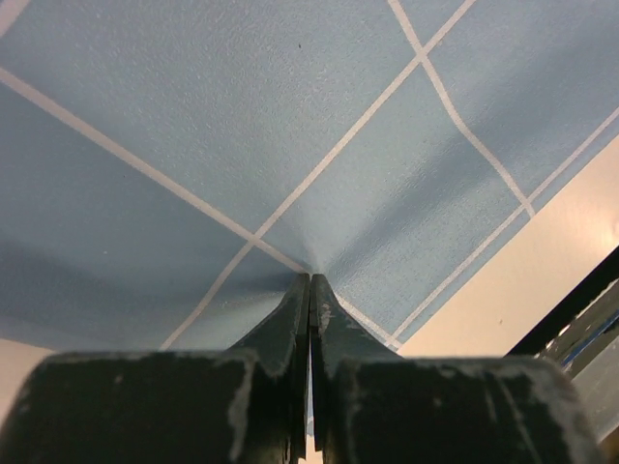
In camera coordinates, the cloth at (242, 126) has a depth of 11.1 cm.
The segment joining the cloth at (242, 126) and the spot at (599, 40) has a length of 15.4 cm.
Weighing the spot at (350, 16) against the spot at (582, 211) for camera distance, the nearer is the spot at (350, 16).
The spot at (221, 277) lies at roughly 13.3 cm from the camera.
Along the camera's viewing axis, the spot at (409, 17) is 11.6 cm out.
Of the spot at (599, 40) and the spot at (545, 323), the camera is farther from the spot at (545, 323).
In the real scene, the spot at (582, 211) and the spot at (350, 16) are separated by 19.7 cm, point to point.
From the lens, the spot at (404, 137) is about 13.8 cm away.
